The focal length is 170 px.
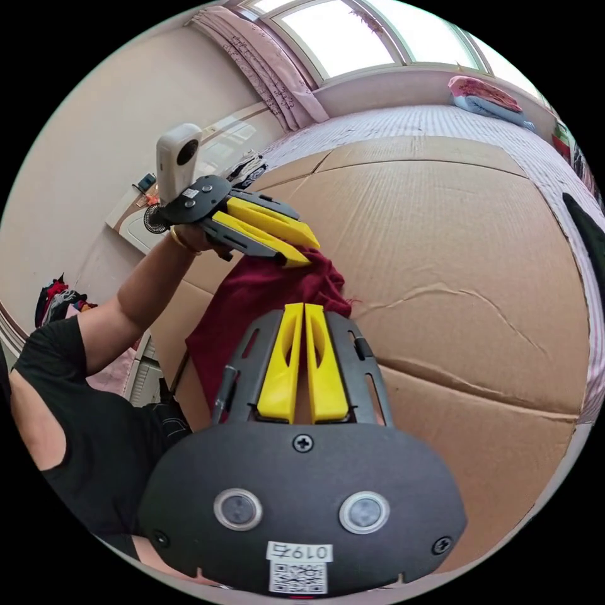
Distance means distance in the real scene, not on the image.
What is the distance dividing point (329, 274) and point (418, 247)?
0.178m

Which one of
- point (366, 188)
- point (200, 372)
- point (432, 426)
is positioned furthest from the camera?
point (366, 188)

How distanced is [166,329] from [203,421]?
0.515 meters

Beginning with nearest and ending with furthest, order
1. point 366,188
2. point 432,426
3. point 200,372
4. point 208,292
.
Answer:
point 432,426
point 200,372
point 366,188
point 208,292

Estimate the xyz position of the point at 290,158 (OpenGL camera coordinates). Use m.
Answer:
(-0.101, 1.270, -1.183)

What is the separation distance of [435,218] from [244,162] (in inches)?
63.73

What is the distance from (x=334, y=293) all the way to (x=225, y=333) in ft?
0.853

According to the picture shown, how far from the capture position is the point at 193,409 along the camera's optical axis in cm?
36.5

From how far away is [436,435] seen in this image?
0.475 feet

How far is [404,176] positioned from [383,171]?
9.4 cm

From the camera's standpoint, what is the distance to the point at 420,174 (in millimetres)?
360

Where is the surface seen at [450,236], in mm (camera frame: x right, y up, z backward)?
(286, 136, -248)

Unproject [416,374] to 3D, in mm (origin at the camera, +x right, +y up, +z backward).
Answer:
(153, -90, -195)

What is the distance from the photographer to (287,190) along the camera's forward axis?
2.353 ft

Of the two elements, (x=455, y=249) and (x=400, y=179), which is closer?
(x=455, y=249)

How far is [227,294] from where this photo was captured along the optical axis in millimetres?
425

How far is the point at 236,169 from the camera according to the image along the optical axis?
3.822 ft

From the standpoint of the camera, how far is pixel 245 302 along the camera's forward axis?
0.380 meters

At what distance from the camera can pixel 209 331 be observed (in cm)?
41.7

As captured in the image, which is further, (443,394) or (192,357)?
(192,357)

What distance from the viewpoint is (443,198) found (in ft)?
0.949

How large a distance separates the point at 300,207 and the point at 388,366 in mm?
559

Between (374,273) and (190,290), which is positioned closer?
(374,273)
